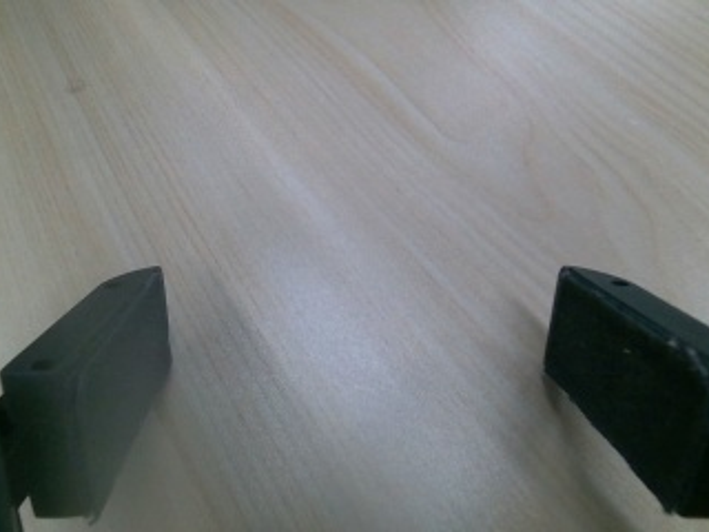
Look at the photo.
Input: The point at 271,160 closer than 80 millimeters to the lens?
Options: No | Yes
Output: No
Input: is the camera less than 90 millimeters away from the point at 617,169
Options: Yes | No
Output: No
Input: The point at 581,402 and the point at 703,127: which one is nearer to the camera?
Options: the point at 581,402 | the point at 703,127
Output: the point at 581,402
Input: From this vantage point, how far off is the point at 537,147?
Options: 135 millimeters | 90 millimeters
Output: 135 millimeters
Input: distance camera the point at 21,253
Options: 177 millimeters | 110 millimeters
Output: 110 millimeters
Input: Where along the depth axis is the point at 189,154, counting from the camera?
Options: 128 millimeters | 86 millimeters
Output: 128 millimeters
